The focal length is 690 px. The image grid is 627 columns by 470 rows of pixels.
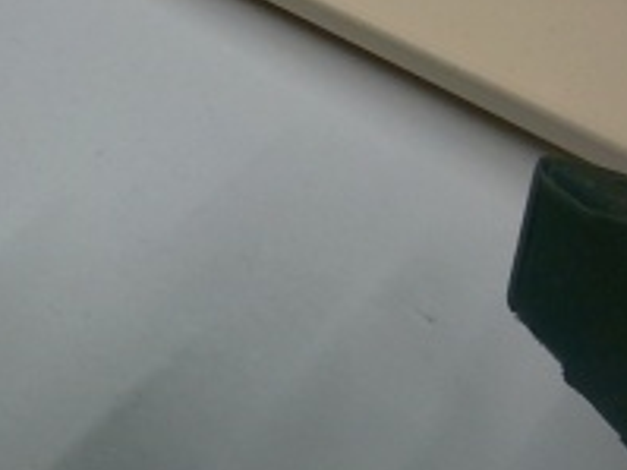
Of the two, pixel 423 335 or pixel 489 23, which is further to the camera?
pixel 489 23

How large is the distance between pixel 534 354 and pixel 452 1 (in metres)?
0.10

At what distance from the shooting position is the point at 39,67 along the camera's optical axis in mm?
166

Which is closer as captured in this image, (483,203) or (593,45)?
(483,203)

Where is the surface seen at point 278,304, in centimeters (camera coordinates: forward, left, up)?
(13.3, 0.7, -1.3)

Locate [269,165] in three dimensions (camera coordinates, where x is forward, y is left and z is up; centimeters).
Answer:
(15.3, 1.0, 1.5)

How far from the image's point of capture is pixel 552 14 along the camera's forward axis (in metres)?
0.19

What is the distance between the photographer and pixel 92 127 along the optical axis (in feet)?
0.51

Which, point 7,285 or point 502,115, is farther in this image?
point 502,115

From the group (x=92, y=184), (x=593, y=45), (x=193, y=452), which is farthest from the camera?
(x=593, y=45)

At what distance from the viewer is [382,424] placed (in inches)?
4.79

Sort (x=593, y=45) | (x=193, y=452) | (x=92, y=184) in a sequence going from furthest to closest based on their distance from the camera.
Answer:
(x=593, y=45) → (x=92, y=184) → (x=193, y=452)

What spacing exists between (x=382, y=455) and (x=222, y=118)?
0.08m

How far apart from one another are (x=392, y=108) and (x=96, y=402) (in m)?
0.10

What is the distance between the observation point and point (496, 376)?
0.13 meters

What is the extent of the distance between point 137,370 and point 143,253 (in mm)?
26

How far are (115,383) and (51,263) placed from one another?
3.0cm

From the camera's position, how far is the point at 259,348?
127mm

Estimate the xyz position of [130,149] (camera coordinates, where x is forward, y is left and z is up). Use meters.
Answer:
(0.153, 0.042, 0.020)

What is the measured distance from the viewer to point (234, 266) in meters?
0.14

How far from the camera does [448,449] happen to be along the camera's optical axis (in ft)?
0.40

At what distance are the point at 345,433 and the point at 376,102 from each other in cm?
8.1

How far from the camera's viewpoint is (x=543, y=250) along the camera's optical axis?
0.10 meters
